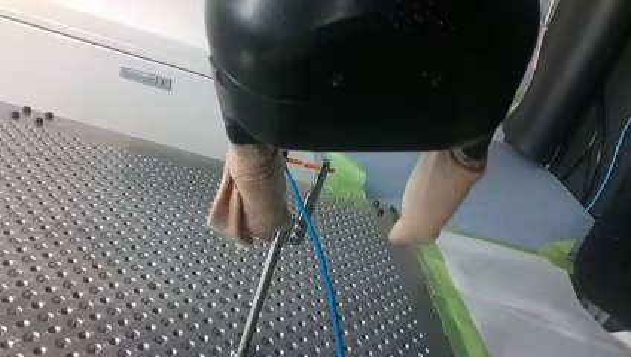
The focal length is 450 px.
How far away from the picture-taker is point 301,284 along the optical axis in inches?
18.21

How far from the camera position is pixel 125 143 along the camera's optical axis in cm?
63.5

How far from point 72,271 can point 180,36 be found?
88.4cm

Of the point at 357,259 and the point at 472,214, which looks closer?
the point at 357,259

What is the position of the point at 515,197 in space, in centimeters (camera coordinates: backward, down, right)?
(-99.1, 1.0, 42.6)

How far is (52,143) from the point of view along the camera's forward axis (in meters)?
0.568

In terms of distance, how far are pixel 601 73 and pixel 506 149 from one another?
0.971 ft

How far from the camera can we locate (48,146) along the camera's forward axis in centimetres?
55.9

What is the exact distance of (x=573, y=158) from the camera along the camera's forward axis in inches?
45.41

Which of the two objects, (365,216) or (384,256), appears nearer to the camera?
(384,256)

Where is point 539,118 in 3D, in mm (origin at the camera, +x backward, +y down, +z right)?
(-1210, -198, 583)

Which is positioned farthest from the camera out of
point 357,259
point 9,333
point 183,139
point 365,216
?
point 183,139

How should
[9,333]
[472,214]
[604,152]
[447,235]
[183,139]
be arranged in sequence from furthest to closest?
[604,152] > [183,139] > [472,214] > [447,235] > [9,333]

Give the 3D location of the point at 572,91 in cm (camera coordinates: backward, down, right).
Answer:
(-114.8, -25.6, 63.6)

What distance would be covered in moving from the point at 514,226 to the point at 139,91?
0.852 m

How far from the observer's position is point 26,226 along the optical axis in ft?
1.326

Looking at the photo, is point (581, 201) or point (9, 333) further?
point (581, 201)

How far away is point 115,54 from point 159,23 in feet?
0.496

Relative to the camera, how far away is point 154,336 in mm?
337

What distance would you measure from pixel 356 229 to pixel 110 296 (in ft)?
1.140

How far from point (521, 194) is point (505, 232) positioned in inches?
9.42

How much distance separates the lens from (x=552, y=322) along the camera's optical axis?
57.9 cm

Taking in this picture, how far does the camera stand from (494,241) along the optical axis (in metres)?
0.776
